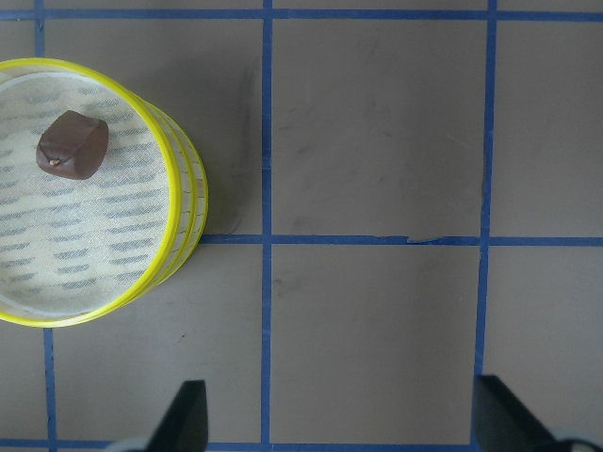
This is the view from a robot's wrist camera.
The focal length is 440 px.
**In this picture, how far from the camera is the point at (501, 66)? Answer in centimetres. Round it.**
46

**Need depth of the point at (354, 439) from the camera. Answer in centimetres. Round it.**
49

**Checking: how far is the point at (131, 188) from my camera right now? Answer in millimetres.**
385

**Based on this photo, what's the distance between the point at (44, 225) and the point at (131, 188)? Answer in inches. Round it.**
3

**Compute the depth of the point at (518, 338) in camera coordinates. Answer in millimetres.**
484

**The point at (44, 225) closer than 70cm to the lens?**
Yes

